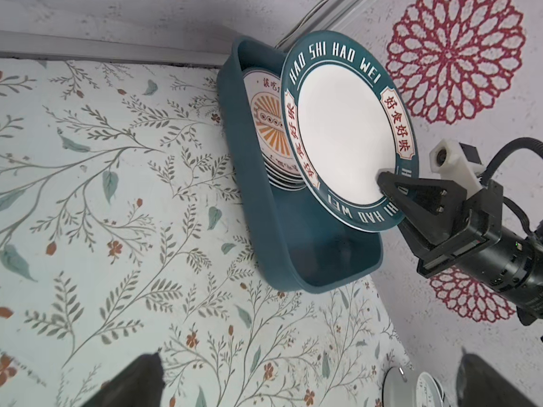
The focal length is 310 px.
Suppose you drive the end effector forward by 15 inches. Would you still come up short of the plate at pixel (x=352, y=138)? Answer: Nope.
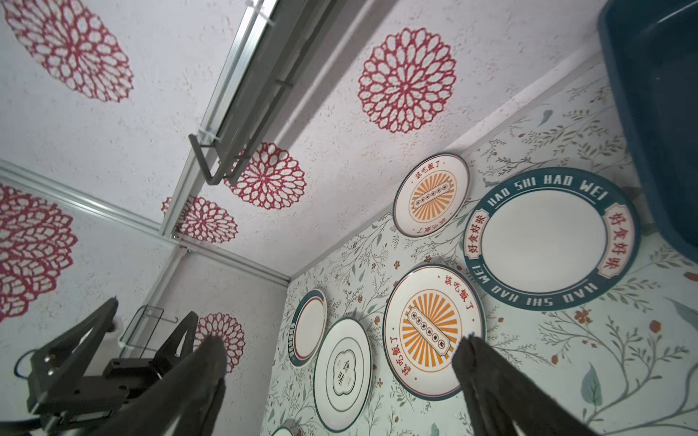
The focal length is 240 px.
Suppose you drive the end effector forward by 5 inches. Would you still come up short of the plate at pixel (x=551, y=237)? Answer: Yep.
